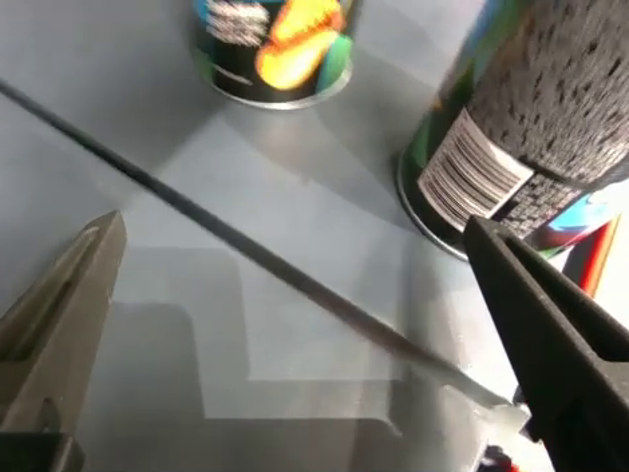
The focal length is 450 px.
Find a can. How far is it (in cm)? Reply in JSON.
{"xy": [272, 52], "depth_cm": 16.0}
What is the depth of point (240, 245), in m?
0.148
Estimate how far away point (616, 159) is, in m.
0.096
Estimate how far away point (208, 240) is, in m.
0.148
